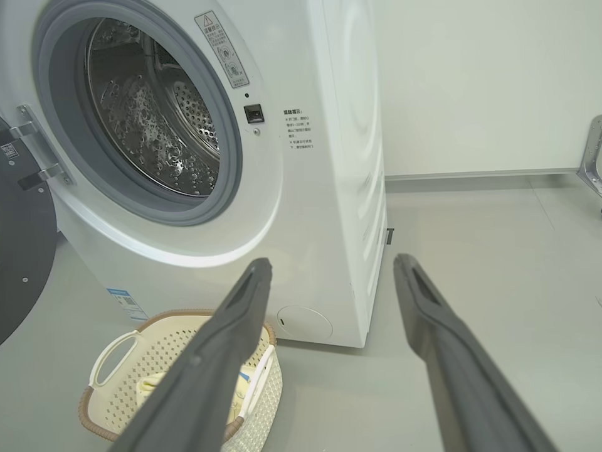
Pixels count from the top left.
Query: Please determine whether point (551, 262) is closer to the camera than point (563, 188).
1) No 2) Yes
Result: 2
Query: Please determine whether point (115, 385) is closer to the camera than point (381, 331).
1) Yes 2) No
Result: 1
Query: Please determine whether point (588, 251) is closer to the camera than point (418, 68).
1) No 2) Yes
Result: 2
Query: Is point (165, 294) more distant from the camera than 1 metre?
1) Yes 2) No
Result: 2
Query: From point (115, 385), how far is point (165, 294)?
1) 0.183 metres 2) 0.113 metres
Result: 1
